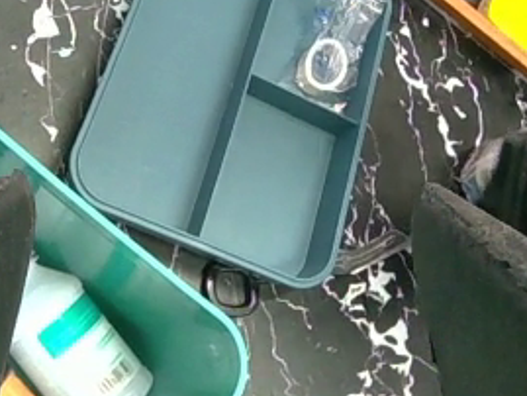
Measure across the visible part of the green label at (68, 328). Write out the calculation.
Physical size ≈ 2.9 cm
Endpoints: (45, 349), (95, 305)
Size in the image = √((95 - 45)² + (349 - 305)²) = 67 px
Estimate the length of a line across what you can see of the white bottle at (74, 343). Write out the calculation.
Physical size ≈ 4.1 cm
Endpoints: (30, 378), (106, 320)
Size in the image = √((106 - 30)² + (378 - 320)²) = 96 px
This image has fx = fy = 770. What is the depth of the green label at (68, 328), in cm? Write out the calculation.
Depth = focal length × physical size / size in the image = 770 × 2.9 / 67 = 33.3 cm
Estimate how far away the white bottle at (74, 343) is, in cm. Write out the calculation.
Depth = focal length × physical size / size in the image = 770 × 4.1 / 96 = 32.9 cm
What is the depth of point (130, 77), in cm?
43.9
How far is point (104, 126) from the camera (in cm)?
42.4
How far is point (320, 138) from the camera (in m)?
0.478
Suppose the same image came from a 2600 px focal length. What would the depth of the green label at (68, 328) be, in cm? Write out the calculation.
Depth = focal length × physical size / size in the image = 2600 × 2.9 / 67 = 112.5 cm
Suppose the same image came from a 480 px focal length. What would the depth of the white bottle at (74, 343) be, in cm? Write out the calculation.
Depth = focal length × physical size / size in the image = 480 × 4.1 / 96 = 20.5 cm
